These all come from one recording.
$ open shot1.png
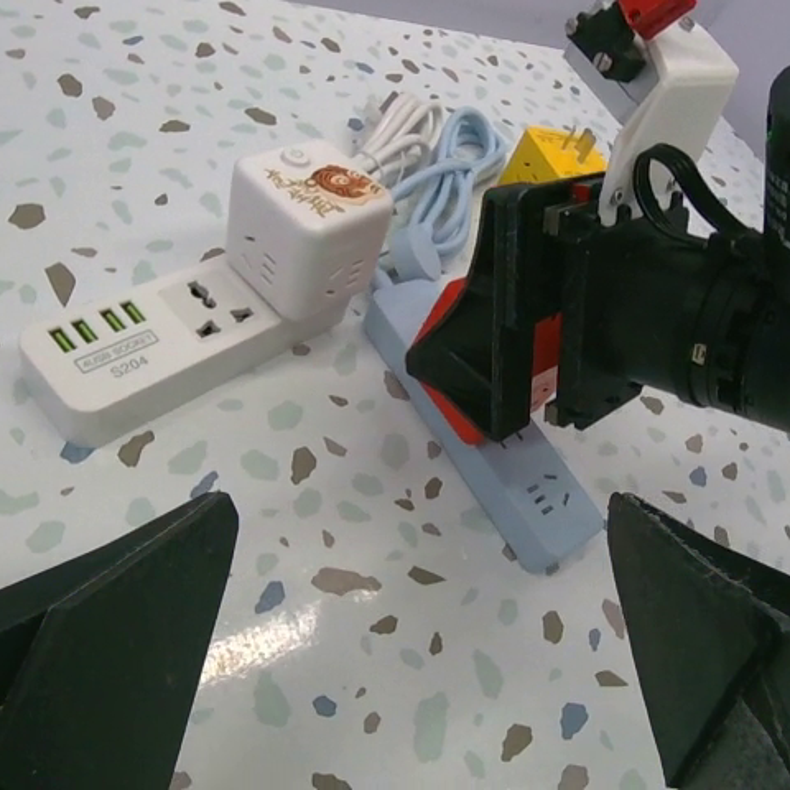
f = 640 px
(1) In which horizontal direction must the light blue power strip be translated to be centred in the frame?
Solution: left
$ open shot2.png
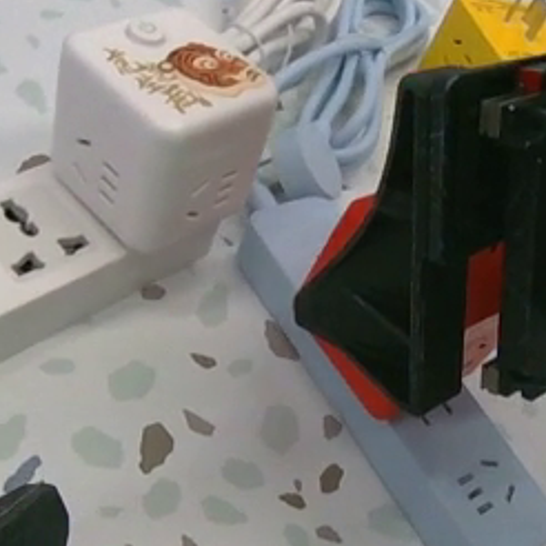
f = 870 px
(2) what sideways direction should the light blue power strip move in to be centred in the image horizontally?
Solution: left
